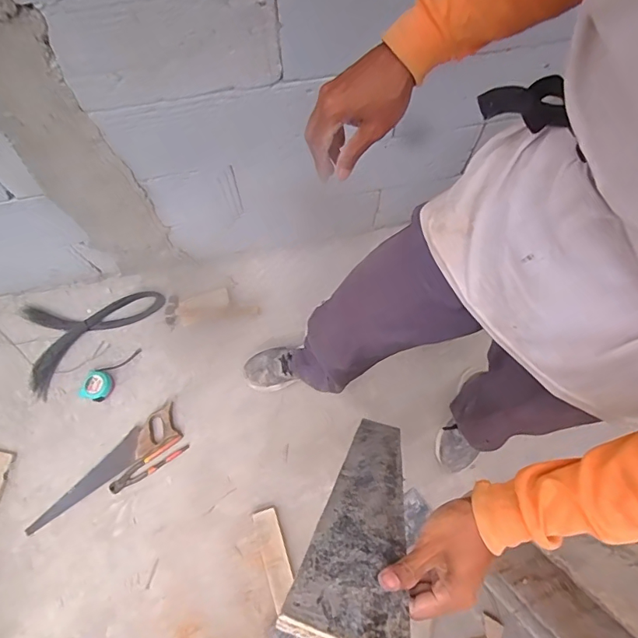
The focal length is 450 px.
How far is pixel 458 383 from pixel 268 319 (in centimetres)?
58.8

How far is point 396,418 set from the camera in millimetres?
1289

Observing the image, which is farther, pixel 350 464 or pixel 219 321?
pixel 219 321

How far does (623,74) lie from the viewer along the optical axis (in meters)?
0.279

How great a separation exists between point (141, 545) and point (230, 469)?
0.293 meters

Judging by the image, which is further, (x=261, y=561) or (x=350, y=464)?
(x=261, y=561)

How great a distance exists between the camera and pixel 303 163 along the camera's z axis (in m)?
1.052

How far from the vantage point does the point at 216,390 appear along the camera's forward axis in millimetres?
1301

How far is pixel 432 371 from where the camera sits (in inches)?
51.71

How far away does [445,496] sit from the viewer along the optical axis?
1.213 metres

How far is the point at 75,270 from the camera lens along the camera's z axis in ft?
4.282

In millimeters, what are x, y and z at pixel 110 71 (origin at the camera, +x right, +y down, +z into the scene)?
(-350, -415, 760)

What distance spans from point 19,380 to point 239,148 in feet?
3.059

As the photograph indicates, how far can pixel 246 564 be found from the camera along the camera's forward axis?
3.778 ft

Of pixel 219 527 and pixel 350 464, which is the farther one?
pixel 219 527

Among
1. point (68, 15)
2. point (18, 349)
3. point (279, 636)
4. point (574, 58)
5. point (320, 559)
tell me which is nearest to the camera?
point (574, 58)

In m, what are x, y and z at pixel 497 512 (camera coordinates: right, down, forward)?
(0.157, 0.170, 0.399)

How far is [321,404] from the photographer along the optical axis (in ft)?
4.294

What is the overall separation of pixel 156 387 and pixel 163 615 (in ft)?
1.873

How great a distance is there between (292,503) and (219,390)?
37.2 cm

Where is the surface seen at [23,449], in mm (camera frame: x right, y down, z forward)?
(-809, 357, 1244)

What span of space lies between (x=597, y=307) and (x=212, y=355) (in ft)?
3.559

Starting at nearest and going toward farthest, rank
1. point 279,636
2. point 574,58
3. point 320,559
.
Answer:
point 574,58 < point 320,559 < point 279,636
